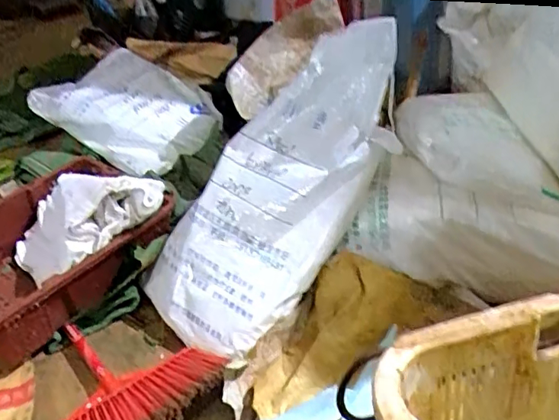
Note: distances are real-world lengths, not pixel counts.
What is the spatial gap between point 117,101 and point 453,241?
1.264 meters

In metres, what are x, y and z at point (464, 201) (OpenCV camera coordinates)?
(0.353, -0.015, 1.007)

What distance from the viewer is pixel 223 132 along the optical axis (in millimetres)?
1438

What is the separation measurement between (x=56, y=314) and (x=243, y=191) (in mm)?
446

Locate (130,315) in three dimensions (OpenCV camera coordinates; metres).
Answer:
(-0.304, 0.216, 1.076)

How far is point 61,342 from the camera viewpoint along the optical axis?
3.382 feet

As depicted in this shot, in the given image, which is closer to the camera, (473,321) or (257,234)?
(473,321)

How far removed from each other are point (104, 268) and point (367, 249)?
51.6 cm

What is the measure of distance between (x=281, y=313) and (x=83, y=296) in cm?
41.7

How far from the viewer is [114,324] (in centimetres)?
108.3

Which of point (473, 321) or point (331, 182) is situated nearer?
point (473, 321)

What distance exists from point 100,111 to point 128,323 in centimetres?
90.8

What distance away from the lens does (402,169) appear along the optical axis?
1021 millimetres

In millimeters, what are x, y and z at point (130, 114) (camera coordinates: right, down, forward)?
(-483, -310, 1702)

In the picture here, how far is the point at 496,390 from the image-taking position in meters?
0.573

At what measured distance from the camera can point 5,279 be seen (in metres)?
1.182

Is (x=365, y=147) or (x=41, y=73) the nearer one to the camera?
(x=365, y=147)

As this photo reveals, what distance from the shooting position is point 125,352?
1049 millimetres

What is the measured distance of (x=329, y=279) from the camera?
99.2 cm

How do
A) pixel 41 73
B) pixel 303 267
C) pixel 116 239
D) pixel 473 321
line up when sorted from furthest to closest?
pixel 41 73
pixel 116 239
pixel 303 267
pixel 473 321

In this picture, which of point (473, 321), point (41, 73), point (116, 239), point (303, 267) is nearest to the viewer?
point (473, 321)

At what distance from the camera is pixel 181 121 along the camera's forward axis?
61.99 inches

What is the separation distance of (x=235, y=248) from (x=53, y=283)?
355 millimetres
